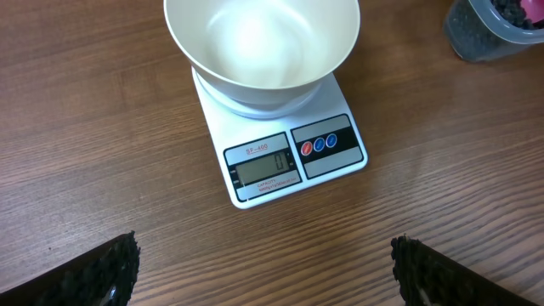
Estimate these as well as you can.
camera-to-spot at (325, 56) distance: 275 millimetres
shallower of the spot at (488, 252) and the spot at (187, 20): The spot at (187, 20)
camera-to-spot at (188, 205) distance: 280 millimetres
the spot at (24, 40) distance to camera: 313 millimetres
